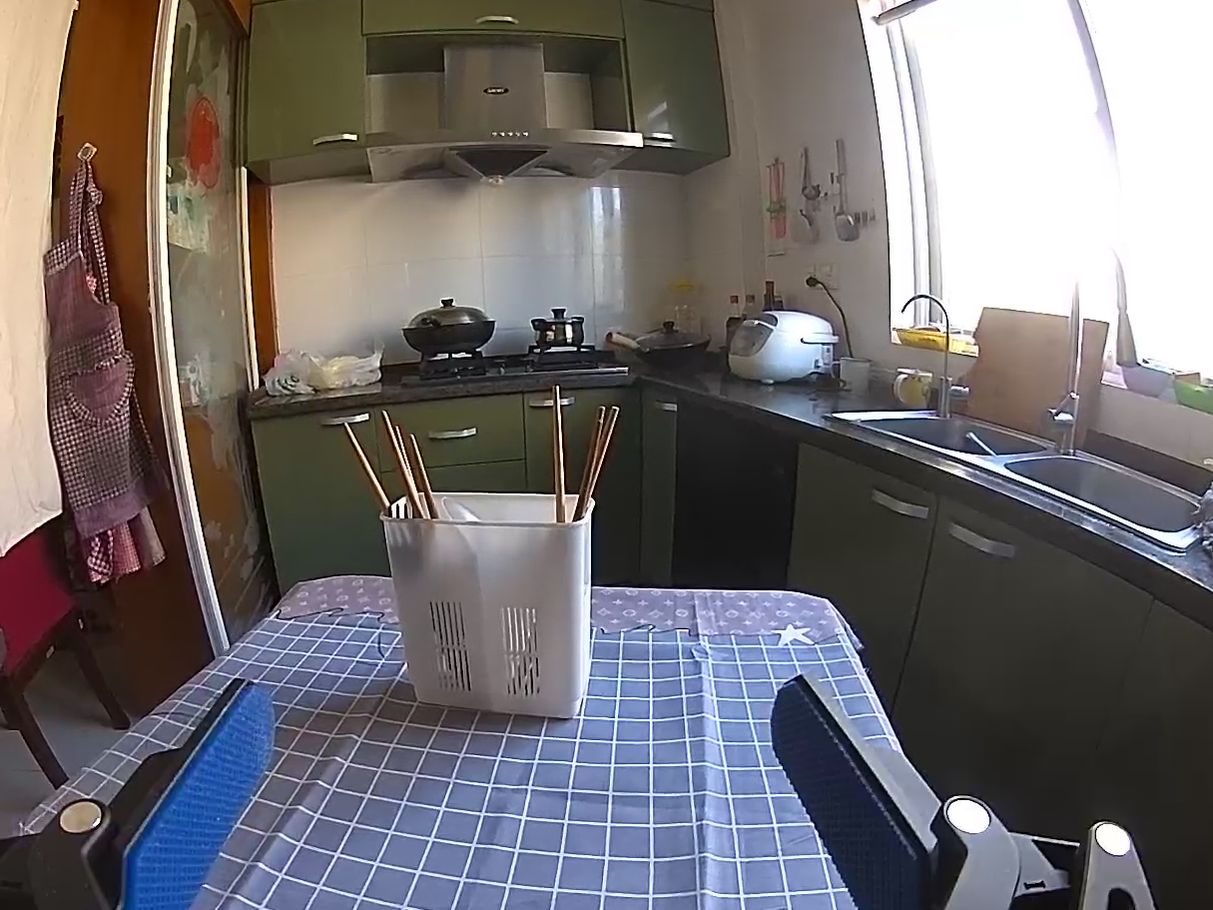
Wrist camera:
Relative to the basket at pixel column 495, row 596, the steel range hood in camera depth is farther.
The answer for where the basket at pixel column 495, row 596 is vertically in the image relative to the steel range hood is down.
